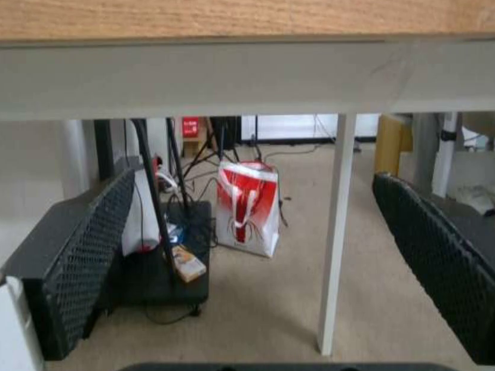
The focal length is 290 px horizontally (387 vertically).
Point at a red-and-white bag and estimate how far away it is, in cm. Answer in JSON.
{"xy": [248, 186], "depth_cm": 132.9}
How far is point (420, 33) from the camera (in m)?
0.15
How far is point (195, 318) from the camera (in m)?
1.06
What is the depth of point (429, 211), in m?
0.09
